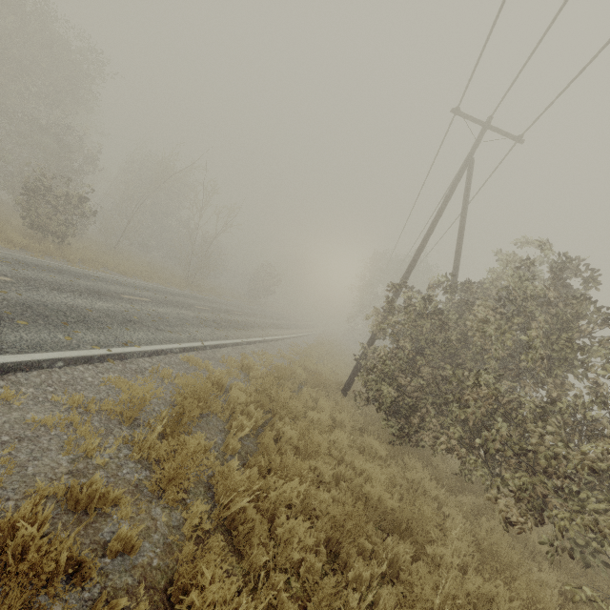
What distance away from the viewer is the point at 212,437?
511 centimetres

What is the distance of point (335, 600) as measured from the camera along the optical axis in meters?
3.37

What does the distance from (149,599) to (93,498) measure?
101 cm

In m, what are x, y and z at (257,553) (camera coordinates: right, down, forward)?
(-0.51, 2.67, 3.28)

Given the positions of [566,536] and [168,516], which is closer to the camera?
[168,516]

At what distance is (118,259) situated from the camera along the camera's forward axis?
72.9 ft

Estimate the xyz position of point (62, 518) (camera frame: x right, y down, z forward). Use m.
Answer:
(-2.17, 1.92, 2.73)

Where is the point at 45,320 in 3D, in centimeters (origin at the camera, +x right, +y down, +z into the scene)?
(-518, 31, 608)

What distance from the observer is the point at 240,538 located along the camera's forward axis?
3.43 metres

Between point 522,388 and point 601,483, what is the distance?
81.4 inches

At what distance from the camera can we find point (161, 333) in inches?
348

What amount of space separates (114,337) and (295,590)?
6.05 m

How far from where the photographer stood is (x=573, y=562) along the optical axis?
18.0 feet

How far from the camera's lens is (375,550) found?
13.3 feet

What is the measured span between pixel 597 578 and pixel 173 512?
7.97 metres

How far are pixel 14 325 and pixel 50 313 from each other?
1.26m

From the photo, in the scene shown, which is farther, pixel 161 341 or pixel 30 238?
pixel 30 238

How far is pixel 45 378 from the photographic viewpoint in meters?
4.59

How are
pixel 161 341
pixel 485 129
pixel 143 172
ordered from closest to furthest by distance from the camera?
1. pixel 161 341
2. pixel 485 129
3. pixel 143 172

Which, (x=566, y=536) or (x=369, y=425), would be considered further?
(x=369, y=425)

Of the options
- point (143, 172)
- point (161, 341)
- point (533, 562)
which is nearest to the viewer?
point (533, 562)

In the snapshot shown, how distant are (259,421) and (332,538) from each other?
248 cm
